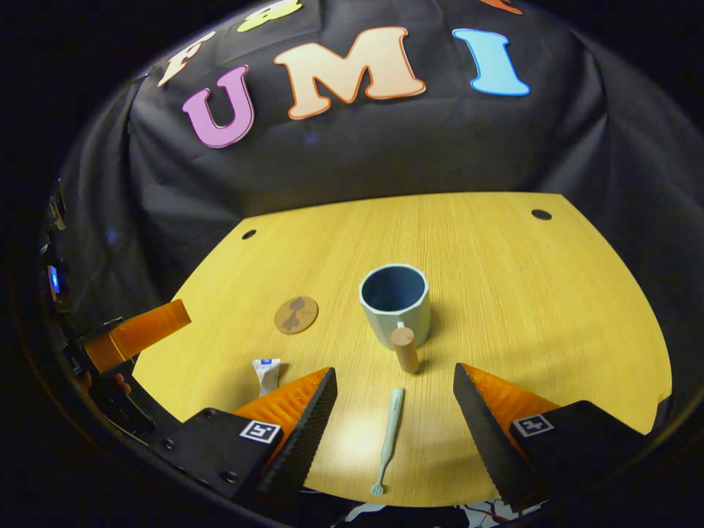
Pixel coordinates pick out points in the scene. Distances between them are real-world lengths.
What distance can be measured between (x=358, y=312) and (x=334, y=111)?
0.57 m

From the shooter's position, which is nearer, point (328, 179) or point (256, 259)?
point (256, 259)

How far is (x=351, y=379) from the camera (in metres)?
0.25

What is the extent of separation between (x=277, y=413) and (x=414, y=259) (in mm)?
354

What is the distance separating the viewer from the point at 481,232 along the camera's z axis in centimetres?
39.9

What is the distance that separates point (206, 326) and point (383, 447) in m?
0.42

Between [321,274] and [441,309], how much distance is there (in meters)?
0.23

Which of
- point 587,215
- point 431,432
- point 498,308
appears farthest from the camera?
point 587,215

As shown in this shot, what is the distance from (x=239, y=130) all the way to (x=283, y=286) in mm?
572

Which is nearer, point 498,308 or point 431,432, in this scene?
point 431,432

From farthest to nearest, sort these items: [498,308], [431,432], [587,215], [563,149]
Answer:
[587,215], [563,149], [498,308], [431,432]

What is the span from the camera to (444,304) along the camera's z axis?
0.30m

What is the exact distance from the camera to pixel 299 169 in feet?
2.13

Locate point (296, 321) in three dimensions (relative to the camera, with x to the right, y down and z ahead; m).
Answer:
(-0.089, 0.101, 0.355)

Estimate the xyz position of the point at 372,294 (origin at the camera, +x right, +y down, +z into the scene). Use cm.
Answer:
(2.4, 4.0, 26.8)

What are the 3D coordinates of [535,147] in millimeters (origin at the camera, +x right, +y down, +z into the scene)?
(479, -379, 420)

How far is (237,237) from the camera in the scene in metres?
0.73

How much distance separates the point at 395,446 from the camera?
0.17 m

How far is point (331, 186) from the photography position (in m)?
0.67

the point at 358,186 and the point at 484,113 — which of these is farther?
the point at 358,186

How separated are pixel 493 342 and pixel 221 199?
0.93m

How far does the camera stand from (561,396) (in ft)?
0.44

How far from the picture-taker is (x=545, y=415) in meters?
0.05
